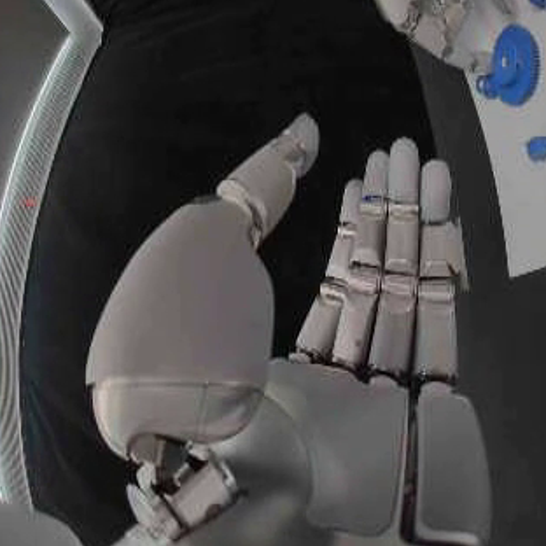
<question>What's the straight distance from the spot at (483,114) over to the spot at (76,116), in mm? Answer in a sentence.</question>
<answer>In the real scene, the spot at (483,114) and the spot at (76,116) are separated by 1793 mm, point to point.</answer>
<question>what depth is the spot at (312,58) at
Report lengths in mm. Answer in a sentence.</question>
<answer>The camera sees the spot at (312,58) at a depth of 696 mm.</answer>
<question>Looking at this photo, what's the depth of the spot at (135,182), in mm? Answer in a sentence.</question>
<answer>From the viewpoint of this photo, the spot at (135,182) is 791 mm away.</answer>
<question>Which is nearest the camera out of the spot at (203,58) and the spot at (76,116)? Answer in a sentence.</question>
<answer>Looking at the spot at (203,58) and the spot at (76,116), what sits nearer the lens is the spot at (203,58).</answer>
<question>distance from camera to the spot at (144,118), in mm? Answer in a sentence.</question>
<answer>From where the picture was taken, the spot at (144,118) is about 847 mm away.</answer>
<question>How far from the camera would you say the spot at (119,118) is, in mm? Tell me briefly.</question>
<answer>The spot at (119,118) is at a depth of 891 mm.</answer>
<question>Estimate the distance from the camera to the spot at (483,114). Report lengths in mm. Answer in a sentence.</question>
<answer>The spot at (483,114) has a depth from the camera of 178 mm.</answer>
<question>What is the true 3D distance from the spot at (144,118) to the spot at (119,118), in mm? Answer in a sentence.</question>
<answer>The vector from the spot at (144,118) to the spot at (119,118) has a length of 187 mm.</answer>
